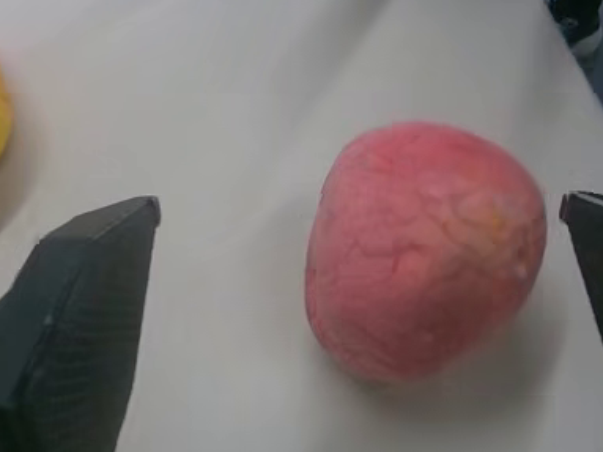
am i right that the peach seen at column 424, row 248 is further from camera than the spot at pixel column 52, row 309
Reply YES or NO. YES
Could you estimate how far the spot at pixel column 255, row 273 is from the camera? 18.9 centimetres
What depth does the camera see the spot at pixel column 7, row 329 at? 6.4 centimetres
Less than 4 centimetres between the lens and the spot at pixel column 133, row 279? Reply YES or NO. NO
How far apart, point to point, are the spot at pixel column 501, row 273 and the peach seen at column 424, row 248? 1.7 centimetres
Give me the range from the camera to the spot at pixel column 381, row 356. 13.2 centimetres
